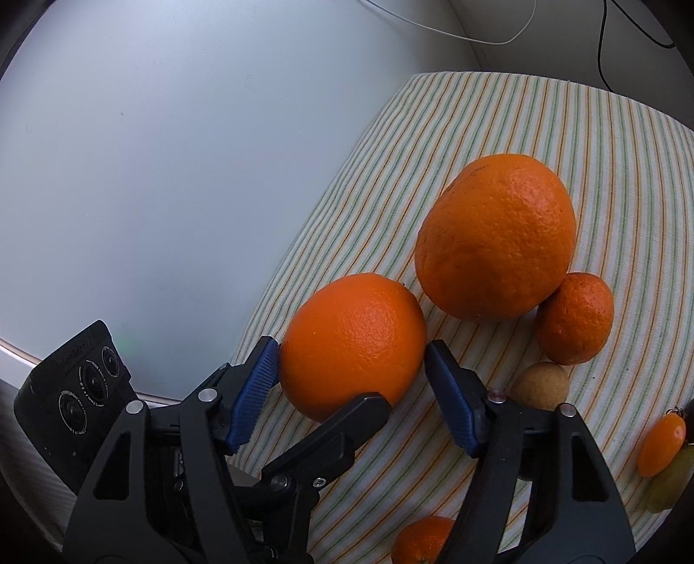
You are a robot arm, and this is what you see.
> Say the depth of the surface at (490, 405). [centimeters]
6.7 centimetres
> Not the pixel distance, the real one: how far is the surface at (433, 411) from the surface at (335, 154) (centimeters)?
21.7 centimetres
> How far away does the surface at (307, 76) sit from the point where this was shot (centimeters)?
17.5 centimetres
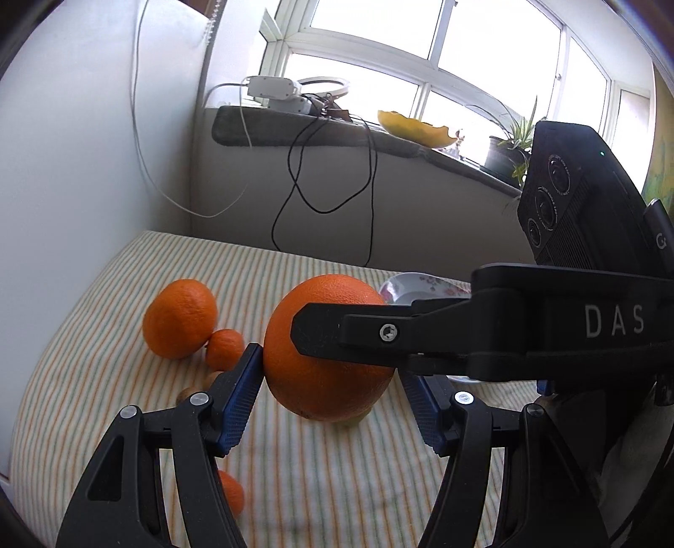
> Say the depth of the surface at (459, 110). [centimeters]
100.2 centimetres
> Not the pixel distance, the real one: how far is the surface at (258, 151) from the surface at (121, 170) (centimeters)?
26.8 centimetres
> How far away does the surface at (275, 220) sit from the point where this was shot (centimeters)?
53.1 centimetres
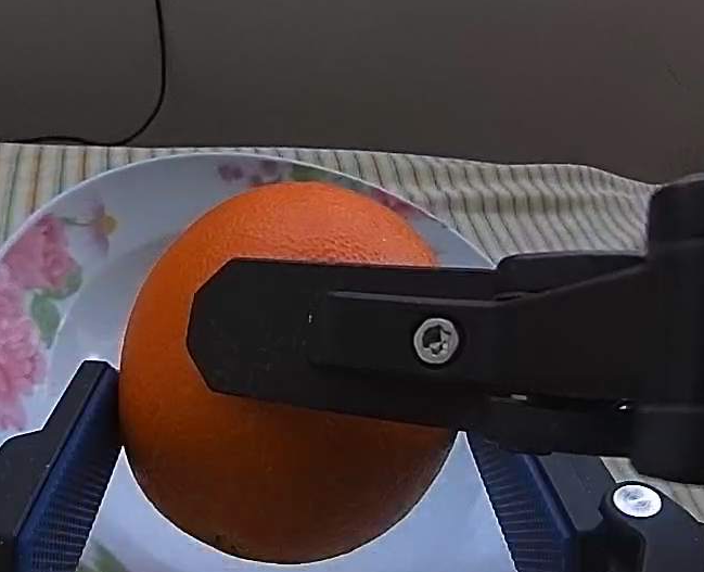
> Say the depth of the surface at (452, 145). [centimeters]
58.2 centimetres
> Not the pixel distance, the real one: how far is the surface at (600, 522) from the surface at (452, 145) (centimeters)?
53.1 centimetres
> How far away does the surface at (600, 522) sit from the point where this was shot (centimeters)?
7.7 centimetres
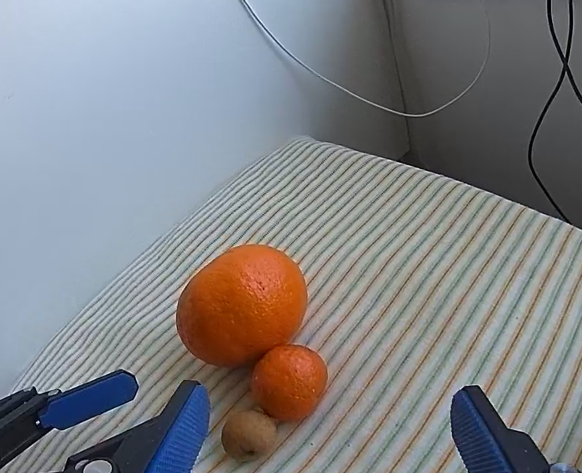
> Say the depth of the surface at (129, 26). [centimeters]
26.9 centimetres
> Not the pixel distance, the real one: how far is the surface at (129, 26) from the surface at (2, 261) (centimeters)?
20.3 centimetres
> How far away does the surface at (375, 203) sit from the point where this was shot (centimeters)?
29.1 centimetres
